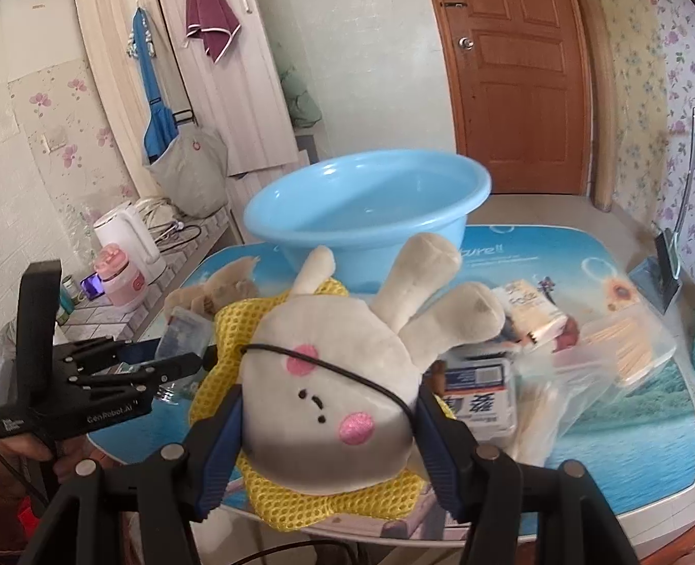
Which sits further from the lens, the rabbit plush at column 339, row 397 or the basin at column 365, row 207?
the basin
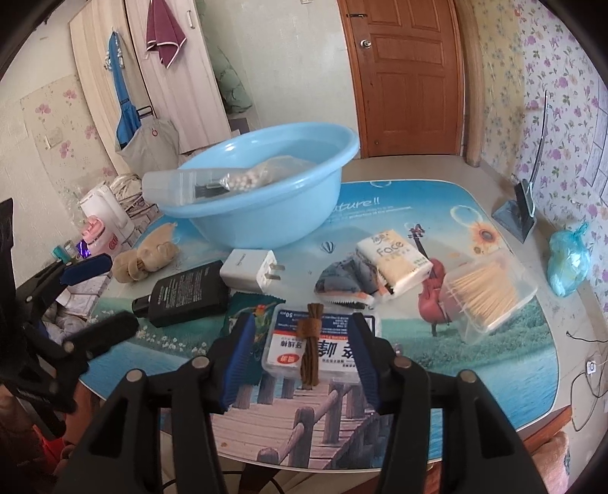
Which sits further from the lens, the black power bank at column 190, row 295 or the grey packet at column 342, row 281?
the black power bank
